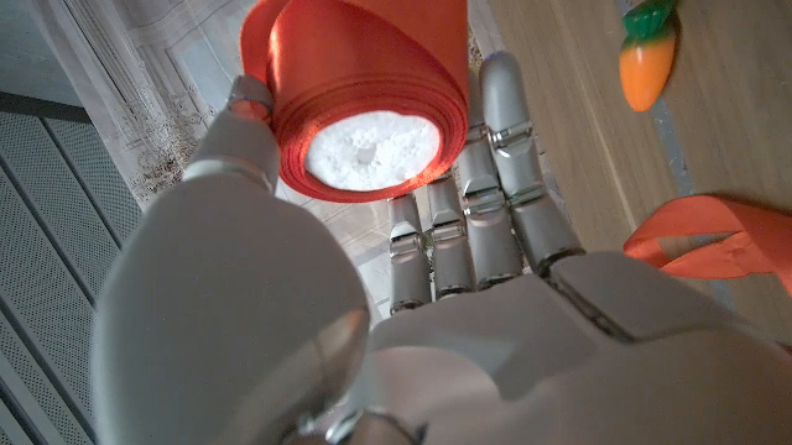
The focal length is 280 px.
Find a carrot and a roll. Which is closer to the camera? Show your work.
Carrot: at (650, 62), depth ≈ 24.6 cm
Roll: at (365, 104), depth ≈ 8.3 cm
Comparison: 8.3 < 24.6
Closer: roll
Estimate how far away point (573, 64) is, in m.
0.38
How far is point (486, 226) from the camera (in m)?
0.11
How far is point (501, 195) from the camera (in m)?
0.11
